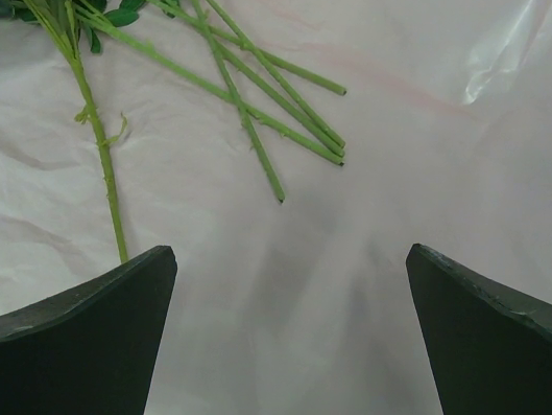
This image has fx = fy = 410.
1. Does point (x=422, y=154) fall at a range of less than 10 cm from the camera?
No.
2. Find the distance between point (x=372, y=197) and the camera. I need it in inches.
9.3 in.
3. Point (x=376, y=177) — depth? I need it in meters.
0.244 m.
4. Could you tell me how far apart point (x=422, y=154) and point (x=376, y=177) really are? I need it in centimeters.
3.3 cm.
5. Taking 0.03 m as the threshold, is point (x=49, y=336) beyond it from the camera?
Yes.
